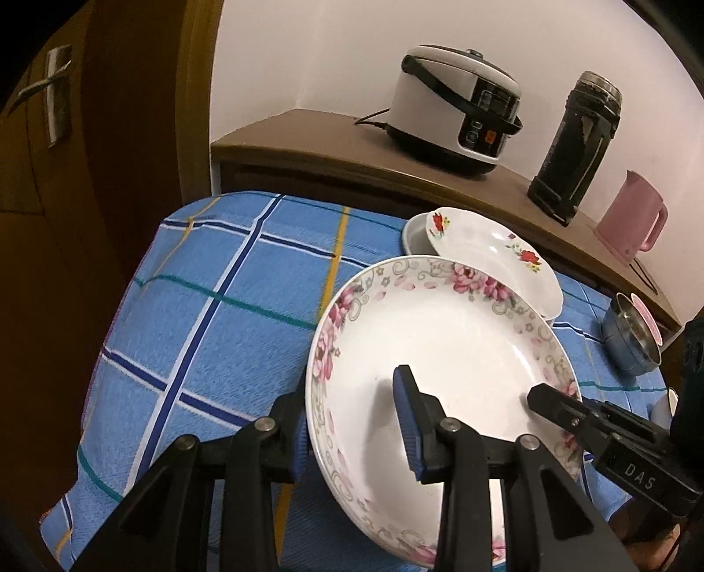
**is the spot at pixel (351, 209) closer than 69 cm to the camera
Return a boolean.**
True

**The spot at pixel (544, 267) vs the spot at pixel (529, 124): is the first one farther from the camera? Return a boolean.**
False

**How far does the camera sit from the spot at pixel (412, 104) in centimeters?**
31.7 cm

